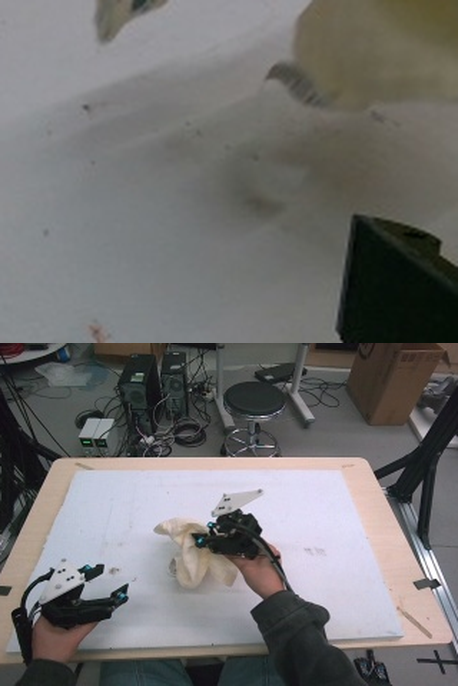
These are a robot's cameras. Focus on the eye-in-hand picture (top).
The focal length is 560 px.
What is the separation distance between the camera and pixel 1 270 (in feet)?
0.626

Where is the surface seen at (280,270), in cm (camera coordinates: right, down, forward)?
(1.8, 3.7, 21.4)

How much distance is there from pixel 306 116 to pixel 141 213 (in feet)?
0.372

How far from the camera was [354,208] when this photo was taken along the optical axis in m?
0.250

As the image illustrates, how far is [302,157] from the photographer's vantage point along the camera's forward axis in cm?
27.3

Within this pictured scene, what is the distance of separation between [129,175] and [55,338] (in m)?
0.091

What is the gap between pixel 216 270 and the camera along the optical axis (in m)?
0.209

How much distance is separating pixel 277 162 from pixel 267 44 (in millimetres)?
120

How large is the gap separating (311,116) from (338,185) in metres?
0.054

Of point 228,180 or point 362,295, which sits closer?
point 362,295

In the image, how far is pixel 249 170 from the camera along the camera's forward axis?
0.259 metres

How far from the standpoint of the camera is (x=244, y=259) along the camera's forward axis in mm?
216

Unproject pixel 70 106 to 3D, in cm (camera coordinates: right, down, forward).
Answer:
(-8.2, -3.4, 28.1)

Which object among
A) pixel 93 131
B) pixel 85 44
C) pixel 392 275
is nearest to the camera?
pixel 392 275

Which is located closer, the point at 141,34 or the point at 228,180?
the point at 228,180

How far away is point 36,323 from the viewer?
0.577ft

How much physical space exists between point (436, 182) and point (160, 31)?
18.4 centimetres

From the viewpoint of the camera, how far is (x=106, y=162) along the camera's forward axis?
0.817 feet

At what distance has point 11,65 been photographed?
1.003 feet

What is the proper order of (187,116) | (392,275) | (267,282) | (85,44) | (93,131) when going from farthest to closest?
(85,44) → (187,116) → (93,131) → (267,282) → (392,275)

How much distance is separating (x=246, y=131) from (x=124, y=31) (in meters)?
0.122

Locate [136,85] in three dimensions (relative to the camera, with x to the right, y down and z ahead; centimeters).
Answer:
(-5.1, -4.7, 30.5)
